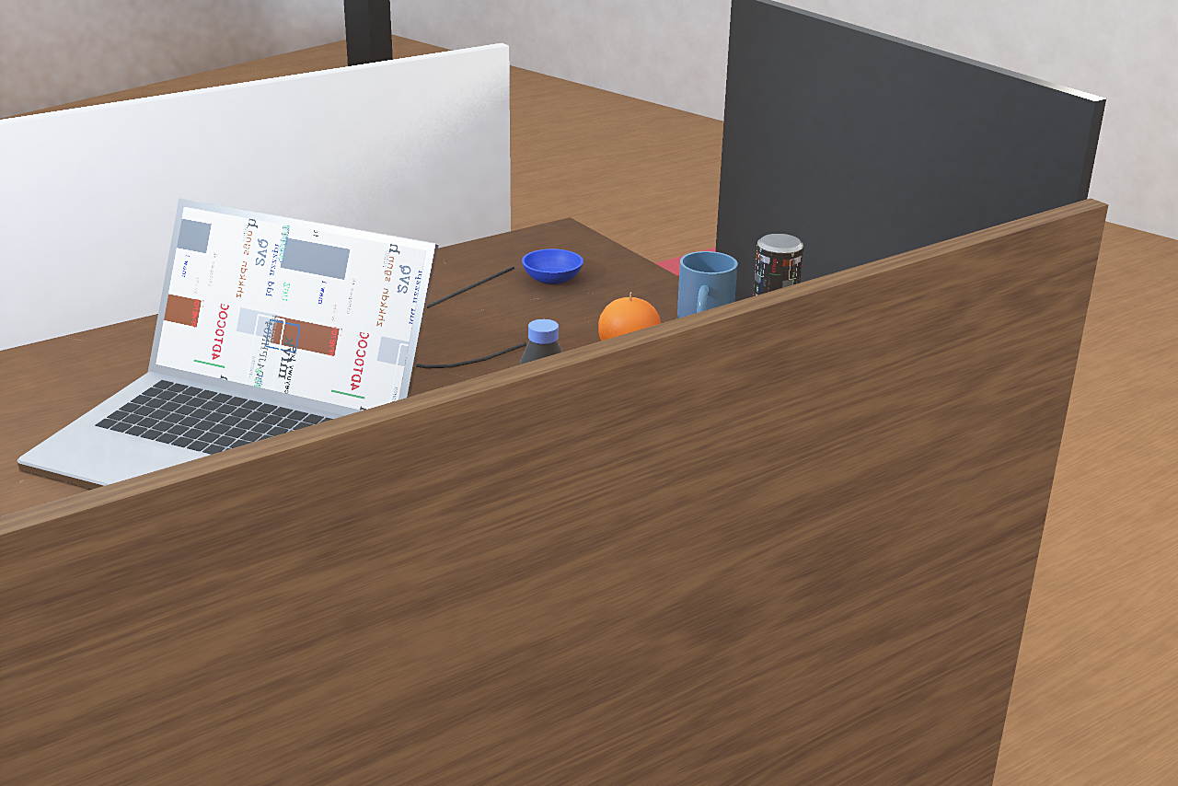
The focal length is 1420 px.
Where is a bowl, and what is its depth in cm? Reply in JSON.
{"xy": [552, 265], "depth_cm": 187.2}
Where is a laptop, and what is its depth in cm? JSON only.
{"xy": [255, 342], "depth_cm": 153.3}
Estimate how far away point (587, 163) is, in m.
4.16
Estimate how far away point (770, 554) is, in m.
1.22
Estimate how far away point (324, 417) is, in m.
1.49
